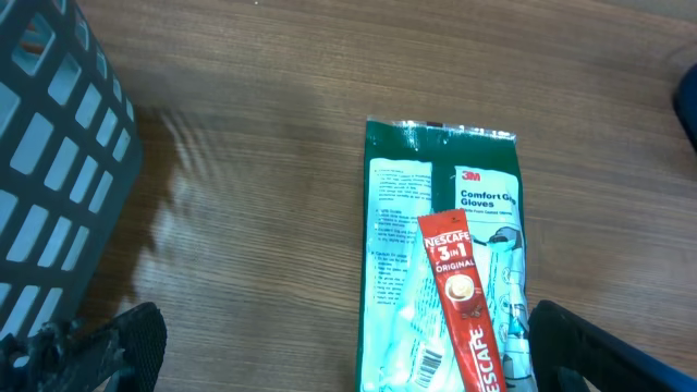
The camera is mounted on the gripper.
Please say if the basket at x=71, y=148 is on the left or right of the tool.
left
Which direction and how far sideways to align the fingertips with the barcode at x=431, y=358 in centimeters?
5.2 cm right
how far the package at x=441, y=168 from gripper fingers
Answer in centimeters.
21.9 cm
